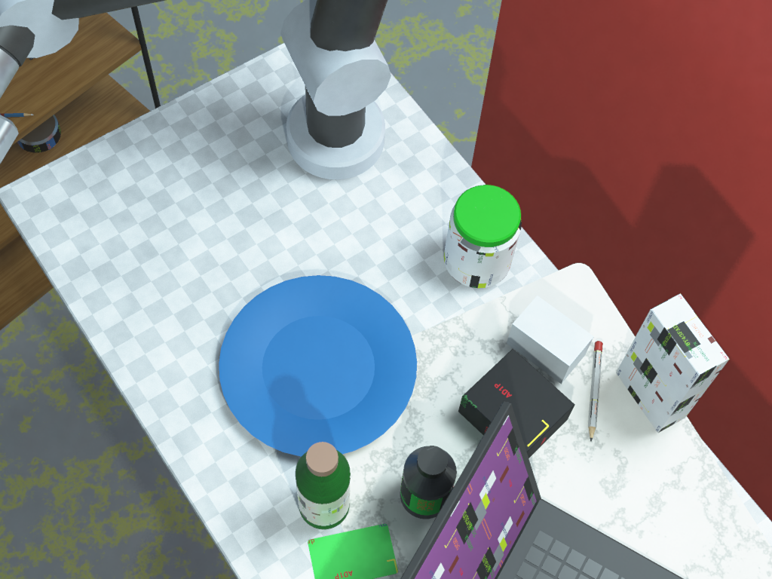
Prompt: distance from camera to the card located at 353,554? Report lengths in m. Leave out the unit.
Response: 1.20

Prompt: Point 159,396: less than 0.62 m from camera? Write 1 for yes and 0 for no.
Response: 0

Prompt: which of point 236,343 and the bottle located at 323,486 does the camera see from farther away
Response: point 236,343

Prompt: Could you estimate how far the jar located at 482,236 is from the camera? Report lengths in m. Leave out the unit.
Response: 1.25

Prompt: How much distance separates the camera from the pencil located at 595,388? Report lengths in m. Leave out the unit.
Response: 1.28

